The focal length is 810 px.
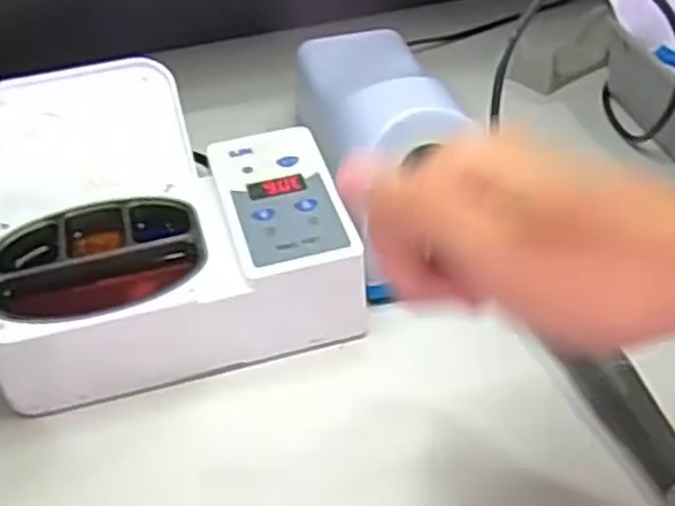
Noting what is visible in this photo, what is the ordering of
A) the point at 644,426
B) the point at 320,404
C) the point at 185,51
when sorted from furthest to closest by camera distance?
the point at 185,51 → the point at 320,404 → the point at 644,426

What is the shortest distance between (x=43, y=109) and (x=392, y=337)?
0.264m

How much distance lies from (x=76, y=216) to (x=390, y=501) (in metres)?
0.224

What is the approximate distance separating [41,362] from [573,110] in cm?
41.4

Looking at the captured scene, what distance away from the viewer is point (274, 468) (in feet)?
1.205

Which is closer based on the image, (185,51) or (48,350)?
(48,350)

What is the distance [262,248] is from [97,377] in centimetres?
10.2

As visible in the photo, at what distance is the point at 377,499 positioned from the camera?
0.358 metres

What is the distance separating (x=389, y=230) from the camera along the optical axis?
0.270 m

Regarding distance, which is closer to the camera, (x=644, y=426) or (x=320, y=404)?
(x=644, y=426)

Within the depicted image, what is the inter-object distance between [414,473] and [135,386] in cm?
14.4

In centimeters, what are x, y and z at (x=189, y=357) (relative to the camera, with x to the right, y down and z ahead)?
(-7.5, 5.3, 40.7)

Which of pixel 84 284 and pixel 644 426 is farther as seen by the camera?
pixel 84 284

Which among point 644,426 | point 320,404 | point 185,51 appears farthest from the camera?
point 185,51

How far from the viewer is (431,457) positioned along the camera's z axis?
36.8 centimetres

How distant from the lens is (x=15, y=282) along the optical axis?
0.402m

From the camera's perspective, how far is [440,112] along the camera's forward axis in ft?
1.392

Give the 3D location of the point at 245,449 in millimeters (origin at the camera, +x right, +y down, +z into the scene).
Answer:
(-43, 91, 373)

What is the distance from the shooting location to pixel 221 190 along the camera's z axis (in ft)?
1.408

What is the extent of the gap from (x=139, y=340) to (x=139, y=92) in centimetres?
19.0

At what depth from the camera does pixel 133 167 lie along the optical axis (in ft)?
1.635

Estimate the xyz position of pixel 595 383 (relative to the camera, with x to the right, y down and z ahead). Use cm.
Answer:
(11.8, 6.0, 37.4)

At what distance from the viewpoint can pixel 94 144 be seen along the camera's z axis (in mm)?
500
